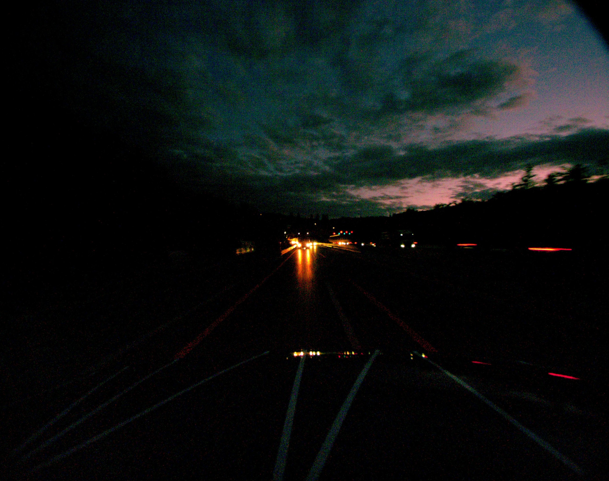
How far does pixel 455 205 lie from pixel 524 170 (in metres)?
24.9

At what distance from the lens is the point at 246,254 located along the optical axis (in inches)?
1201

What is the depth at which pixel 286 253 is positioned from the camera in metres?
29.4

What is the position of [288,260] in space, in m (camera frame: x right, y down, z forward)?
(-1.50, 1.54, 18.86)

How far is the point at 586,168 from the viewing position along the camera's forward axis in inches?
1345

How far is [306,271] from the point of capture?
38.8 ft

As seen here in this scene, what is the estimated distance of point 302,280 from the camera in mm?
9090

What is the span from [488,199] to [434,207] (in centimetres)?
1585

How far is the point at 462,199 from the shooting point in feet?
207

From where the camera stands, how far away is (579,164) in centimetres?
3682

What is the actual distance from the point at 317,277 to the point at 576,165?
2189 inches

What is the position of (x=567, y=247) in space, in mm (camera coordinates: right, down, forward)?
(21454, 403, 17523)

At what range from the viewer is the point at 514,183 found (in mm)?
47463

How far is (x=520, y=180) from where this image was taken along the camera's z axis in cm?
4619

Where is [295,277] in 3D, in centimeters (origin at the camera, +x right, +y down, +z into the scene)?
(-47, 161, 1004)
